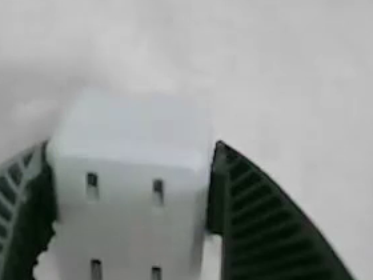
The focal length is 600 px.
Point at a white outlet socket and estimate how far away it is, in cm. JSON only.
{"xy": [130, 235], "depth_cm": 12.0}
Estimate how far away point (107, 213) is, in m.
0.118
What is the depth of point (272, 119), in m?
0.154
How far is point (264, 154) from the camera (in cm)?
15.7
